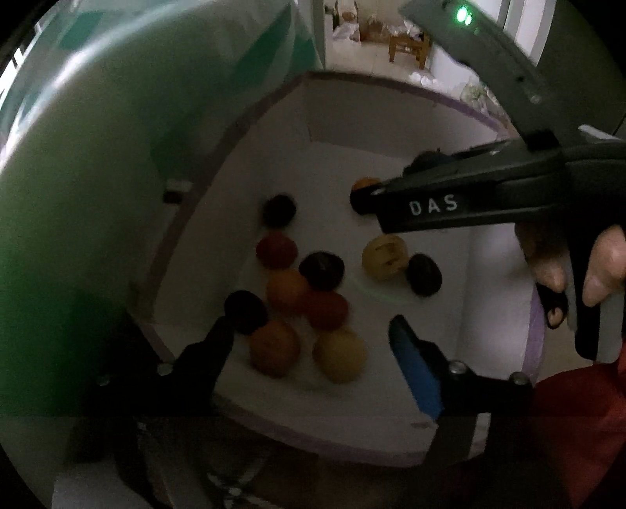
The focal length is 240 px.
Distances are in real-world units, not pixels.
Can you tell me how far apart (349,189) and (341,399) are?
23.0 centimetres

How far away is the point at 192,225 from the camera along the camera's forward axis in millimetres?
165

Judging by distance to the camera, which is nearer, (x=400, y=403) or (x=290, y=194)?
(x=400, y=403)

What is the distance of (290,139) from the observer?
0.882ft

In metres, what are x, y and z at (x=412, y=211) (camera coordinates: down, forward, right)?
(-0.018, 0.087, 0.039)

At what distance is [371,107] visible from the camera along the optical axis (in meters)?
0.247

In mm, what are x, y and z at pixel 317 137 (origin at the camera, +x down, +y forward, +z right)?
(-170, 310, 6)

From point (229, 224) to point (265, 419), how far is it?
166 mm

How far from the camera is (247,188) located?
0.224 metres

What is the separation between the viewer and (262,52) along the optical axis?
5.87 inches

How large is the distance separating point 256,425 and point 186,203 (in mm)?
148

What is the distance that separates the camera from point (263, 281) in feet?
0.774

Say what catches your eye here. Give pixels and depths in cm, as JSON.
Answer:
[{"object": "white foam box", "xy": [391, 118], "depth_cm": 25.1}, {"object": "orange fruit", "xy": [274, 349], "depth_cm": 18.3}, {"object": "yellow fruit", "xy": [339, 354], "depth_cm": 17.4}]

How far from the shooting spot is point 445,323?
0.697ft

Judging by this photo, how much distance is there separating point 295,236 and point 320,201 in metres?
0.053

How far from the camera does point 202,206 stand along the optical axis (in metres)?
0.171

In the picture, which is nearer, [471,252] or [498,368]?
[498,368]

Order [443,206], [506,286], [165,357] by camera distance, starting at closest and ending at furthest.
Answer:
[443,206] < [165,357] < [506,286]
